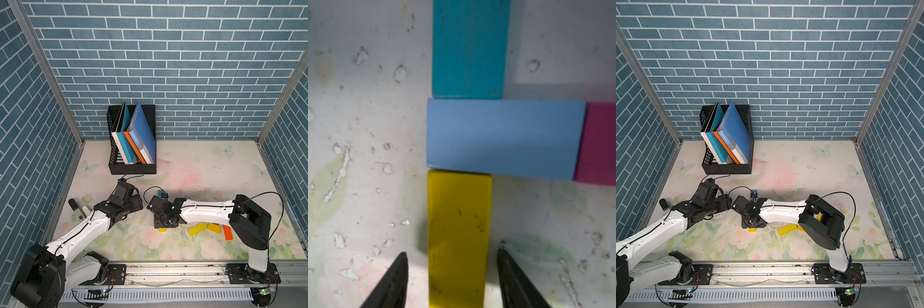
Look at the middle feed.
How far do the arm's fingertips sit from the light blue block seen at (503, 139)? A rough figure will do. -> The straight-line distance between the gripper tips and the light blue block seen at (503, 139) is 7 centimeters.
